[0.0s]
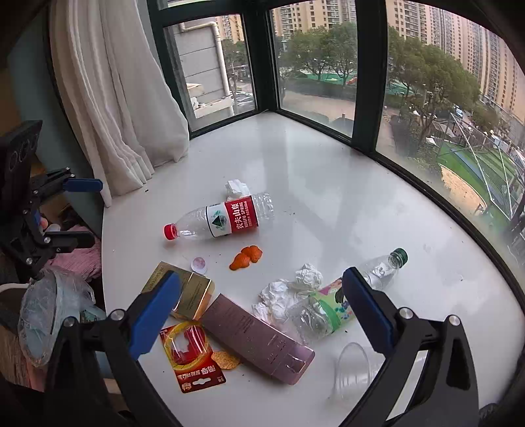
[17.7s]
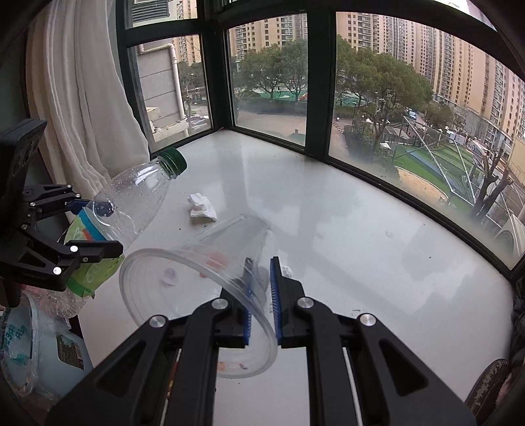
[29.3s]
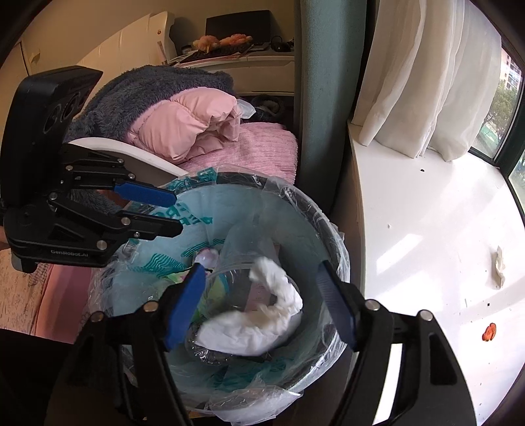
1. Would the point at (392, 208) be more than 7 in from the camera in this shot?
yes
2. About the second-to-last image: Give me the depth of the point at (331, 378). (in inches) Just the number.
1.6
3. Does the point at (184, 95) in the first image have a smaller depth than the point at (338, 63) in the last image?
no
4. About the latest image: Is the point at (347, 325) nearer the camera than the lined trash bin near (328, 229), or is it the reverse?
point at (347, 325)
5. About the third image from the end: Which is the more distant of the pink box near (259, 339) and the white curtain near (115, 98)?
white curtain
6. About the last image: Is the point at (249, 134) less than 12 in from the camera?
no
